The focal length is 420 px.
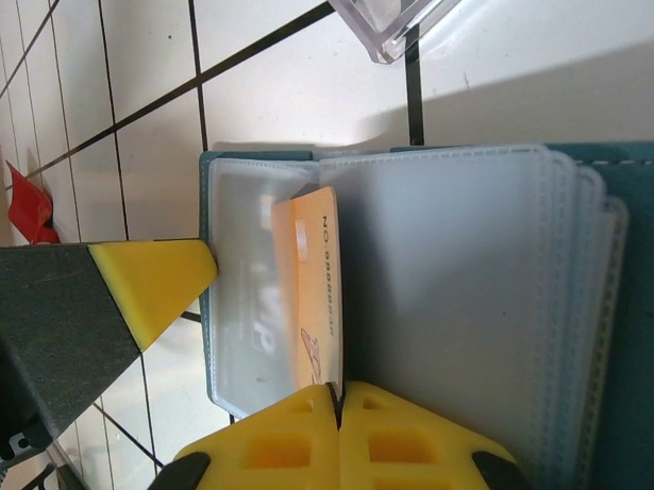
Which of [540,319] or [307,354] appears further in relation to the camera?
[307,354]

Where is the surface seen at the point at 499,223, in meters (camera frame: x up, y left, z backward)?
(0.003, -0.027, -0.065)

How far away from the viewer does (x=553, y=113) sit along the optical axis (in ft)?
0.258

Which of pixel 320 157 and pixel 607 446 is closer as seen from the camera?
pixel 607 446

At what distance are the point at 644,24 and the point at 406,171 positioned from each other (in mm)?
44

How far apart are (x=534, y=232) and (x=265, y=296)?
0.089 meters

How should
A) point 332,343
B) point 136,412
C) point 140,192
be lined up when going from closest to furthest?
point 332,343 → point 140,192 → point 136,412

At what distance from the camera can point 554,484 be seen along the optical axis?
0.065 metres

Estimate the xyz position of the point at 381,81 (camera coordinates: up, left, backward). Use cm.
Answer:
(4.1, -1.4, -10.6)

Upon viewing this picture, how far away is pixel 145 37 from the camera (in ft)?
0.654

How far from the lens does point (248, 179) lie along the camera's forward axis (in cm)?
13.4

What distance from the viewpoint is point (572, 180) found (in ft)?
0.186

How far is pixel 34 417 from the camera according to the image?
4.78 inches

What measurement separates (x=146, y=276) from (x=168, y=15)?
12.0 cm

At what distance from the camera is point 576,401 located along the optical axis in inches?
2.41

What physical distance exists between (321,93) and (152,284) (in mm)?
78

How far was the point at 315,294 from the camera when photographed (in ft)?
0.306

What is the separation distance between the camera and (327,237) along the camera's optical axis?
0.275 feet

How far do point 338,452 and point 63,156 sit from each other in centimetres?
34.8

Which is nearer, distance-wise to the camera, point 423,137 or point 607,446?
point 607,446

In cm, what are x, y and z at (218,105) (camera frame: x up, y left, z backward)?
(5.3, 4.1, -16.0)

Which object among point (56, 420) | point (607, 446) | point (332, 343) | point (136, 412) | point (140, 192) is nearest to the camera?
point (607, 446)

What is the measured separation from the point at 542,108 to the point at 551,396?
0.172 ft
